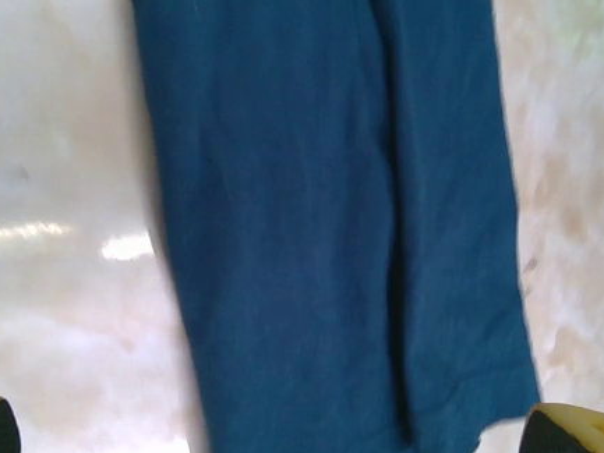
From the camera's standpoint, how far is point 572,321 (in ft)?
1.167

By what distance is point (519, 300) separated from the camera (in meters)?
0.313

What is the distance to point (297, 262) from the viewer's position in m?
0.219

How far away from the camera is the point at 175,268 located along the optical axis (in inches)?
7.40

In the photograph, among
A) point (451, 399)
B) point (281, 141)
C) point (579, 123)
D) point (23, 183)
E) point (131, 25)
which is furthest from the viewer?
point (579, 123)

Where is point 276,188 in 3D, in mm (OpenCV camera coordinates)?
(-10, -15, 214)

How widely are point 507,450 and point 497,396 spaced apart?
0.039 m

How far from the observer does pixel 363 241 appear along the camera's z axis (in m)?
0.240

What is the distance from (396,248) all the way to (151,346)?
0.392ft

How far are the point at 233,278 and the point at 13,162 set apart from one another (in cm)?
8.4

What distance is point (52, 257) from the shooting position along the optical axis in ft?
0.547

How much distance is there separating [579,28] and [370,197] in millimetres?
233

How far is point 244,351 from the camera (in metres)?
0.203

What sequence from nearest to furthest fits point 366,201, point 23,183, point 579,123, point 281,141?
point 23,183 < point 281,141 < point 366,201 < point 579,123

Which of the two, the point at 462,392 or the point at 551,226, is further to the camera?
the point at 551,226

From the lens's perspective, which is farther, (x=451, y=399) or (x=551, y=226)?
(x=551, y=226)

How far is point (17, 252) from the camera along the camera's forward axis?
161mm

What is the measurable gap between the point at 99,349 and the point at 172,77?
0.095 m

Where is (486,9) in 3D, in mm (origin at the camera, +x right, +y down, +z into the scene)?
(98, -116, 298)

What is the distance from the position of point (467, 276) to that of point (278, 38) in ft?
0.498

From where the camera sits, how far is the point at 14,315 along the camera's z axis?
16.0 centimetres

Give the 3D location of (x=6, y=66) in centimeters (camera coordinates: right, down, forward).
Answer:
(-9.0, -4.9, 16.1)

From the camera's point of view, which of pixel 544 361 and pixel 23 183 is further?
pixel 544 361
